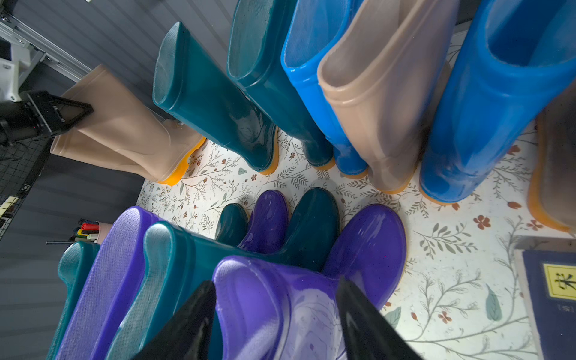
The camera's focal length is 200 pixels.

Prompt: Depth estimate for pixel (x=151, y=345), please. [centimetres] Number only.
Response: 6.0

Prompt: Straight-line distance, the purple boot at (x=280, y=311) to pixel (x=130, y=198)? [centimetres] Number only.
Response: 85.1

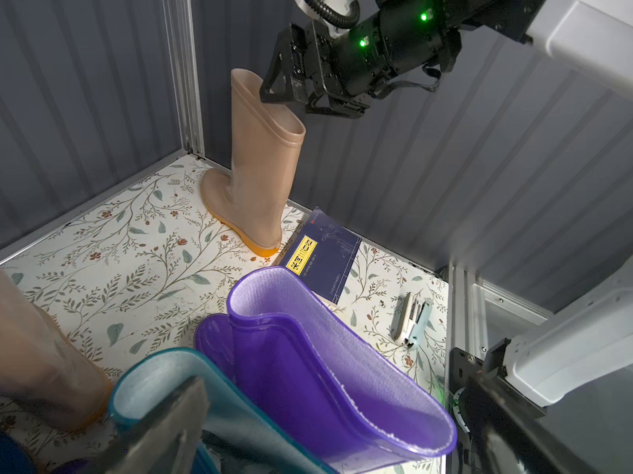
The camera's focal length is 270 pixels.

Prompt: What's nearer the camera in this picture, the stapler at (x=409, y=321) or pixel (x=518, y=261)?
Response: stapler at (x=409, y=321)

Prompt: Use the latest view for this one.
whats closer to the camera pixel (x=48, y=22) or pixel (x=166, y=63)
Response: pixel (x=48, y=22)

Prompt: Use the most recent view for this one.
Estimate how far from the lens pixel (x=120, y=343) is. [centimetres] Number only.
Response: 38.9

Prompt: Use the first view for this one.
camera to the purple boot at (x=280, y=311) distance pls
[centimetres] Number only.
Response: 9.1

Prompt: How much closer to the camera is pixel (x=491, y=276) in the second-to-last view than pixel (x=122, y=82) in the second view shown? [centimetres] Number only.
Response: 27.4

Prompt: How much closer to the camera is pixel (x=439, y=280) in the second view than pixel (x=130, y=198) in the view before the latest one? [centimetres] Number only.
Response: 14.5

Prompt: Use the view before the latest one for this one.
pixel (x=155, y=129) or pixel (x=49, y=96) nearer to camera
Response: pixel (x=49, y=96)

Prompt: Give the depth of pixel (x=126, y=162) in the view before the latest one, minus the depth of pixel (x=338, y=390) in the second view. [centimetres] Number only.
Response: 39.8

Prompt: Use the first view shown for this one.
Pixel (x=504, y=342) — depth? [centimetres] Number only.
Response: 22.4

